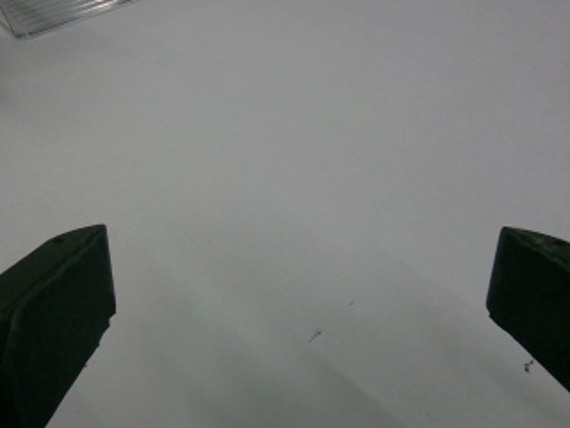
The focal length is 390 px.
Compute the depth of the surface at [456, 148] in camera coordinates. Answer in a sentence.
The picture puts the surface at [456, 148] at a depth of 8.1 inches.
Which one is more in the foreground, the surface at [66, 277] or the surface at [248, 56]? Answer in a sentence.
From the camera's viewpoint, the closer of the surface at [66, 277] and the surface at [248, 56] is the surface at [66, 277].
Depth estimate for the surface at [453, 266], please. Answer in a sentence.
The camera is separated from the surface at [453, 266] by 6.3 inches.
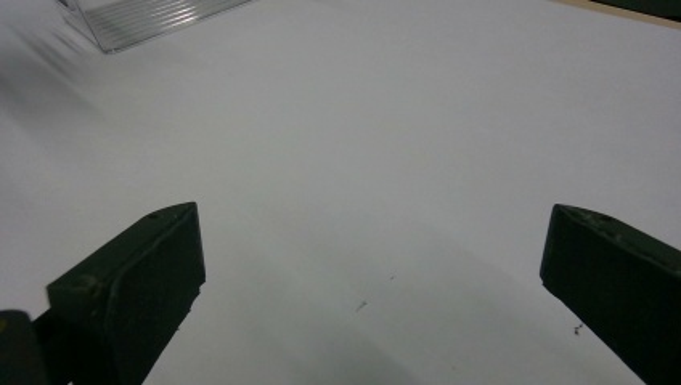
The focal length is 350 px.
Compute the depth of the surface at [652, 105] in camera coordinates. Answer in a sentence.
The picture puts the surface at [652, 105] at a depth of 9.5 inches.
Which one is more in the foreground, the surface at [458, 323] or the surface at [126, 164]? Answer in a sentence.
From the camera's viewpoint, the closer of the surface at [458, 323] and the surface at [126, 164] is the surface at [458, 323].
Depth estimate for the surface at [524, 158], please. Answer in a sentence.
The camera is separated from the surface at [524, 158] by 8.2 inches.
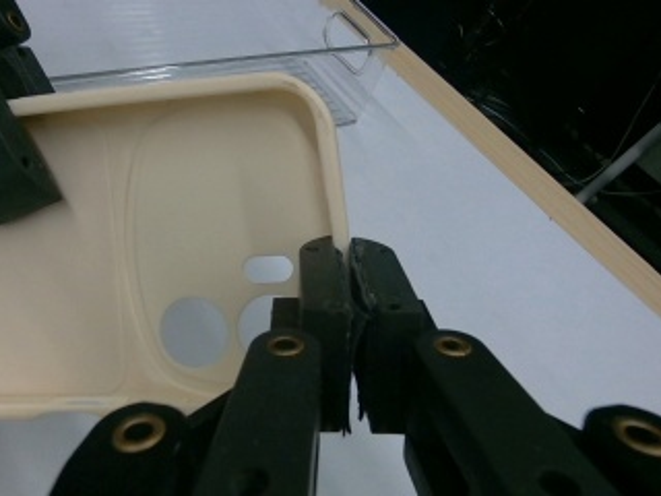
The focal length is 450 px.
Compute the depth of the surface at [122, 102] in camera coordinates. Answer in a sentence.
The picture puts the surface at [122, 102] at a depth of 3.5 inches.
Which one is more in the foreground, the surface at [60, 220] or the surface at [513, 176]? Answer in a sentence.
From the camera's viewpoint, the closer of the surface at [60, 220] and the surface at [513, 176] is the surface at [60, 220].
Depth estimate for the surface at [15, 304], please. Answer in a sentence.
The camera is separated from the surface at [15, 304] by 4.1 inches.
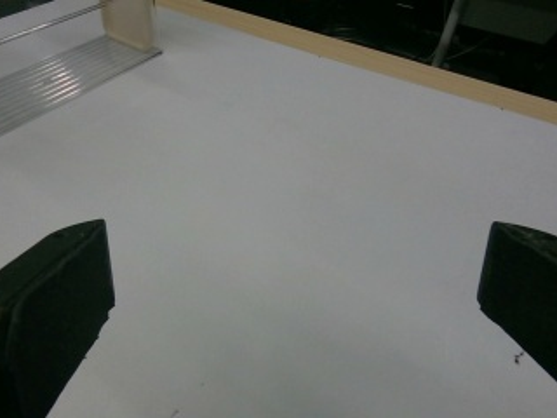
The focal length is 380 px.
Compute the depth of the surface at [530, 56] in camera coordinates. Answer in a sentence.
The picture puts the surface at [530, 56] at a depth of 37.3 inches.
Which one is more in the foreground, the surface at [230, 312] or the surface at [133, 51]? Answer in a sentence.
From the camera's viewpoint, the closer of the surface at [230, 312] and the surface at [133, 51] is the surface at [230, 312].
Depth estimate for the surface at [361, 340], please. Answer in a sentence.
The camera is separated from the surface at [361, 340] by 8.5 inches.
